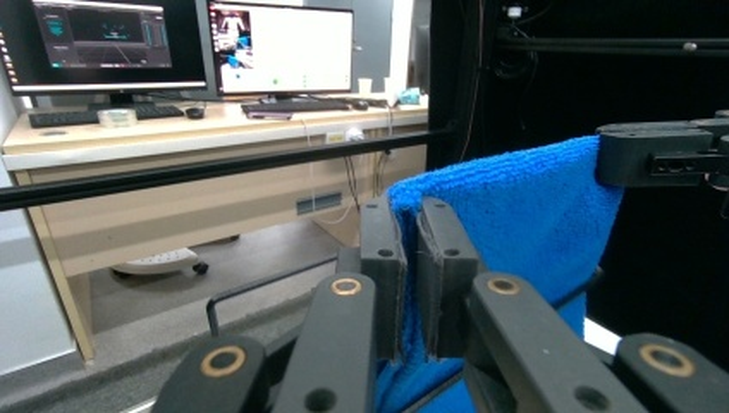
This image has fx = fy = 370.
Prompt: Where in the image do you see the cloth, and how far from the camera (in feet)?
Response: (x=508, y=214), 0.5 feet

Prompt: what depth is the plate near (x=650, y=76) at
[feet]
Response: I can't tell, because I don't see any plate.

